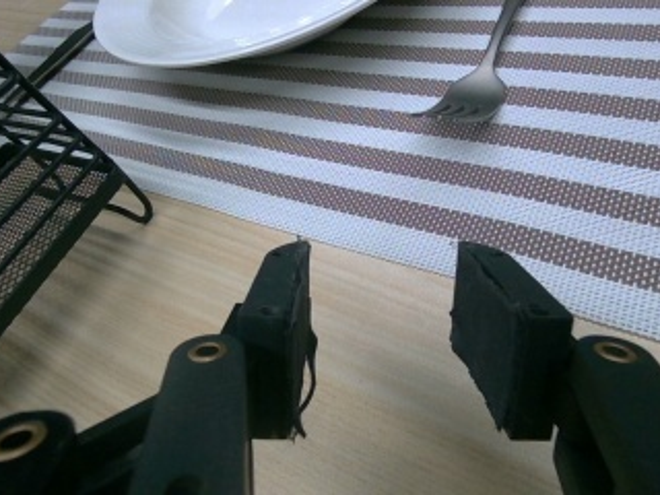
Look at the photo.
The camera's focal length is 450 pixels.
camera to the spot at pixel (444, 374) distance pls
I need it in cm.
12.9cm.

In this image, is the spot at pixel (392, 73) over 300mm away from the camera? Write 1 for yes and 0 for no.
0

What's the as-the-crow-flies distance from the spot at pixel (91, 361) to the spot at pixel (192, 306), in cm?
4.2cm.

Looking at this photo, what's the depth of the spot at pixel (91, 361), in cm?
16.7cm.

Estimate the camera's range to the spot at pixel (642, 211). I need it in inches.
5.4in.

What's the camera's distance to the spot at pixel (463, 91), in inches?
7.3in.

